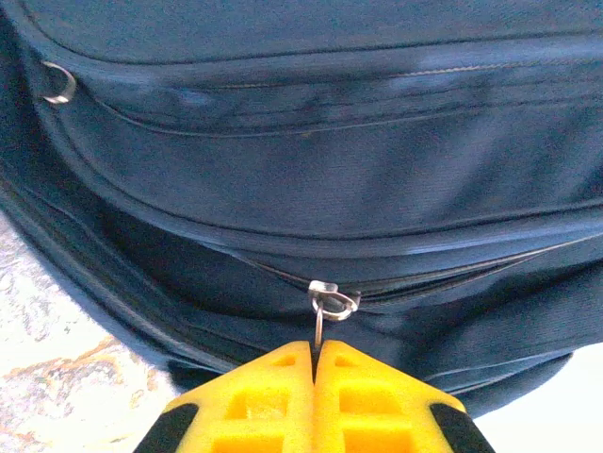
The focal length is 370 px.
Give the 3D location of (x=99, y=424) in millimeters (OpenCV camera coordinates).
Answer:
(-89, 85, 157)

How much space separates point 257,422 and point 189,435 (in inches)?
0.40

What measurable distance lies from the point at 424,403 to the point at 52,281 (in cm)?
15.9

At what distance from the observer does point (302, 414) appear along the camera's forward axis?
0.06m

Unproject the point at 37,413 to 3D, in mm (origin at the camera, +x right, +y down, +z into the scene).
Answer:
(-111, 77, 151)

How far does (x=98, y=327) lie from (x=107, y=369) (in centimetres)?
1.9

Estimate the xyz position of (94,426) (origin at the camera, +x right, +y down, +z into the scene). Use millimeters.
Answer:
(-91, 85, 157)

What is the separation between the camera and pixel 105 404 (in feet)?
0.52

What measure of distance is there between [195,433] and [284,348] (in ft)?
0.10

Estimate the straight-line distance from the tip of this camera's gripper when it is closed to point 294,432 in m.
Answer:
0.04

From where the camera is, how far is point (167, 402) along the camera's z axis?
16.5 centimetres

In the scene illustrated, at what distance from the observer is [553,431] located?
0.716ft

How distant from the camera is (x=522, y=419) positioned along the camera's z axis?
0.698 feet

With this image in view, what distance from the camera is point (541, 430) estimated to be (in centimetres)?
21.6

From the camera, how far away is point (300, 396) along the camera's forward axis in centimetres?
6.5

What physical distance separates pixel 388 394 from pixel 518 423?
0.646 ft

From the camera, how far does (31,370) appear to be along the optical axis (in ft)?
0.50

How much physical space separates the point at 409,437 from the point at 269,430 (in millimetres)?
22

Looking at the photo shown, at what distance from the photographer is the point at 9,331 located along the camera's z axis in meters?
0.15
